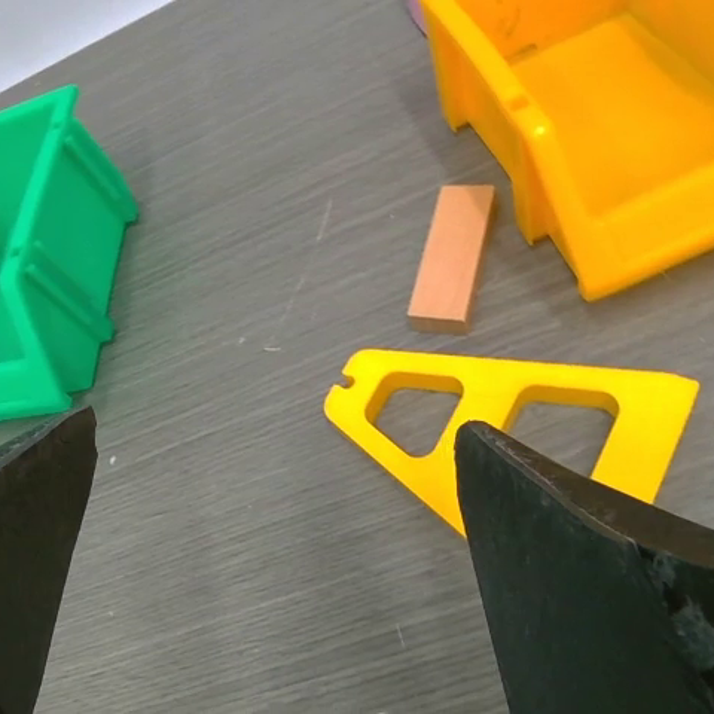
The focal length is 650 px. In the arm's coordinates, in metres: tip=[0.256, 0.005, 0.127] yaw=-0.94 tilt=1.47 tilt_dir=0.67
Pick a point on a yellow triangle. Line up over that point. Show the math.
Yellow triangle: pixel (646, 397)
Where the gripper would land: (400, 565)
Gap right in the picture ≈ 0.097 m
Gap up in the picture ≈ 0.044 m
Picture right, in the arm's axes = (cos(yaw), sin(yaw)) = (cos(-0.94), sin(-0.94)) = (0.590, -0.808)
Picture up, in the arm's axes = (-sin(yaw), cos(yaw)) = (0.808, 0.590)
Move = gap right * picture right + gap up * picture up = 0.097 * (0.590, -0.808) + 0.044 * (0.808, 0.590) = (0.093, -0.052) m
New position = tip + move = (0.256, 0.005) + (0.093, -0.052) = (0.349, -0.047) m
Distance to move = sqrt(0.093^2 + (-0.052)^2) = 0.107 m
Lined up already (within 0.02 m)? 0.107 >= 0.02, so no
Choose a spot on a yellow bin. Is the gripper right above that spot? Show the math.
Yellow bin: pixel (677, 118)
Where the gripper would land: (400, 565)
Gap right in the picture ≈ 0.150 m
Gap up in the picture ≈ 0.185 m
Picture right, in the arm's axes = (cos(yaw), sin(yaw)) = (cos(-0.94), sin(-0.94)) = (0.590, -0.808)
Picture up, in the arm's axes = (-sin(yaw), cos(yaw)) = (0.808, 0.590)
Move = gap right * picture right + gap up * picture up = 0.150 * (0.590, -0.808) + 0.185 * (0.808, 0.590) = (0.238, -0.012) m
New position = tip + move = (0.256, 0.005) + (0.238, -0.012) = (0.494, -0.007) m
Distance to move = sqrt(0.238^2 + (-0.012)^2) = 0.238 m
Lined up (within 0.02 m)? 0.238 >= 0.02, so no
